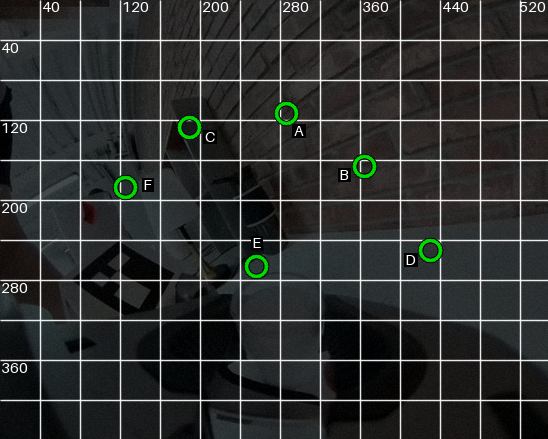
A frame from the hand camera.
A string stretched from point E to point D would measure 15.7 inches.
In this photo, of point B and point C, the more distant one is point C.
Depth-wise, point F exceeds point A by 33.7 inches.
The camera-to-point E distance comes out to 18.0 inches.
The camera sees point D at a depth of 8.3 inches.
